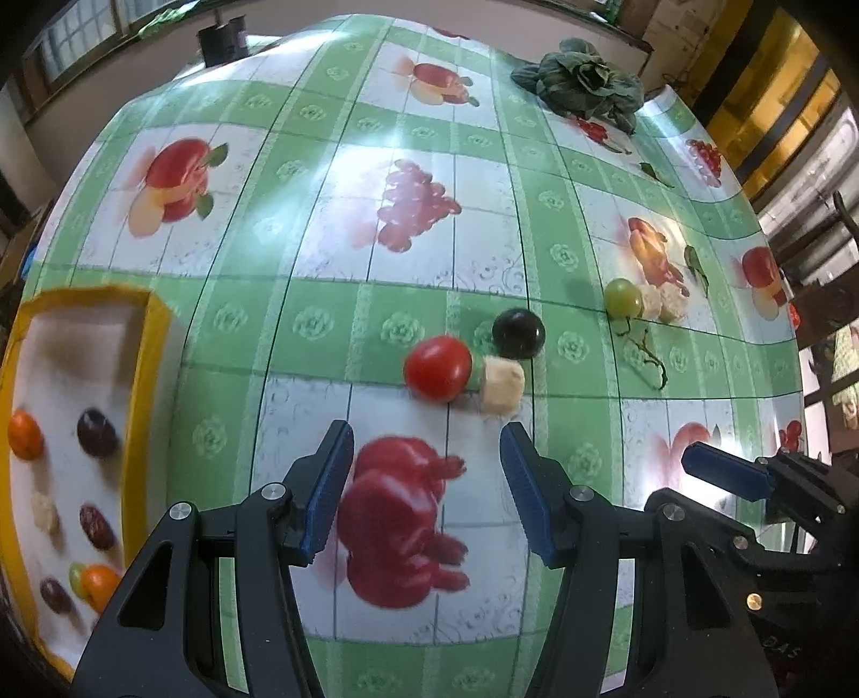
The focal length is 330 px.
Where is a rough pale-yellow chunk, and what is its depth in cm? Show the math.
Position in the image: (502, 385)
Opposite edges: (500, 416), (505, 358)
Span in the image = √((505 - 500)² + (416 - 358)²) = 58 px
Real span ≈ 2.7 cm
Distance from the camera = focal length × real span / span in the image = 330 × 2.7 / 58 = 15.4 cm
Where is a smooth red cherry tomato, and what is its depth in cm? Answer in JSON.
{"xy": [438, 368], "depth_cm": 14.7}
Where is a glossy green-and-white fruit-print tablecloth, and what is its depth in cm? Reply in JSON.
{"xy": [333, 322], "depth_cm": 17.4}
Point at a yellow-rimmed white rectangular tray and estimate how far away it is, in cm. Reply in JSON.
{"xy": [145, 376], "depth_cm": 11.4}
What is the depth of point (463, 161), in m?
0.236
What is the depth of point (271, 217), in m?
0.195
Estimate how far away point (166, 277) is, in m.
0.170
